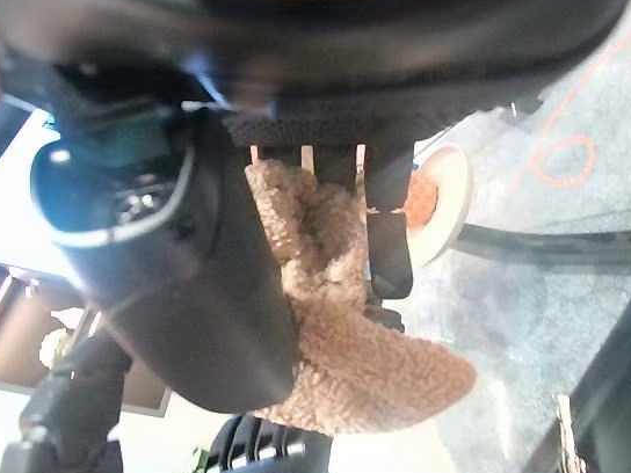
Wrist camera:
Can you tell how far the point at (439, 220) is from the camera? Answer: ~46.7 centimetres.
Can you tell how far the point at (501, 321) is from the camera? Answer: ~38.6 centimetres.
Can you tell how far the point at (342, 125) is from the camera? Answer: ~7.9 centimetres.
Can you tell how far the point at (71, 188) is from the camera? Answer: ~4.9 centimetres.
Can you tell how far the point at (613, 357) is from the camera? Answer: ~24.7 centimetres.
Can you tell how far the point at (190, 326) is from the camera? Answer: ~6.0 centimetres.
